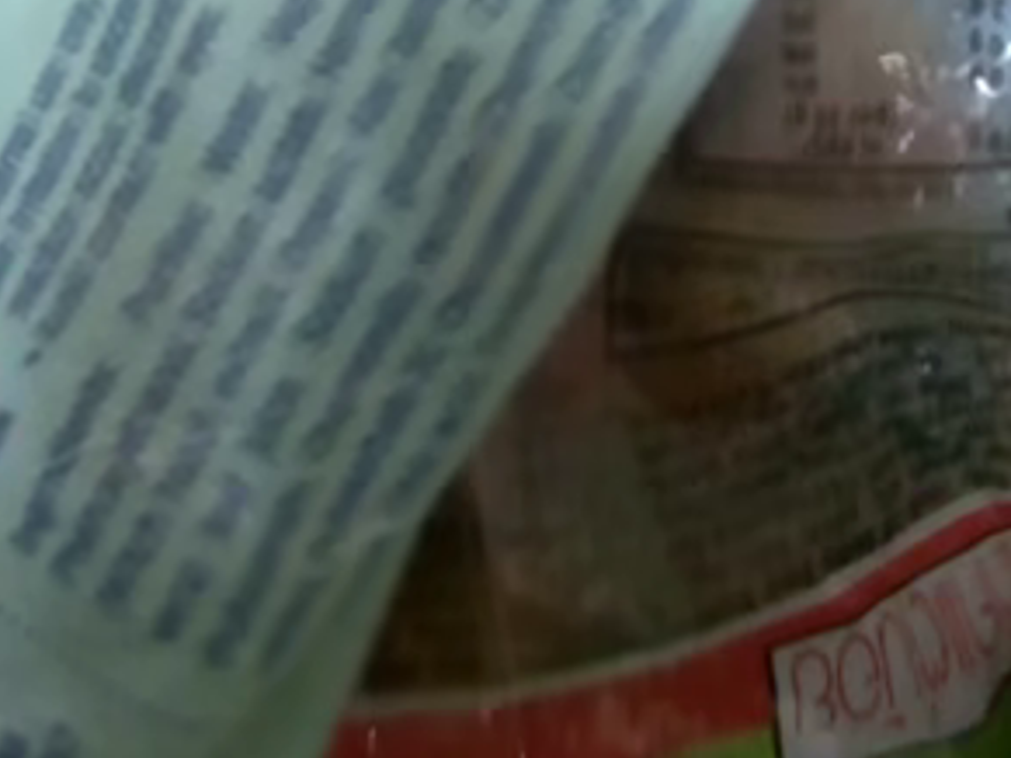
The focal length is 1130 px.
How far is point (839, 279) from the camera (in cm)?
9.8
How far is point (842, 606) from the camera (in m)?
0.10
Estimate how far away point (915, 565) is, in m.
0.10
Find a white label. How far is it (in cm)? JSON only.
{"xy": [891, 679], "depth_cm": 9.6}
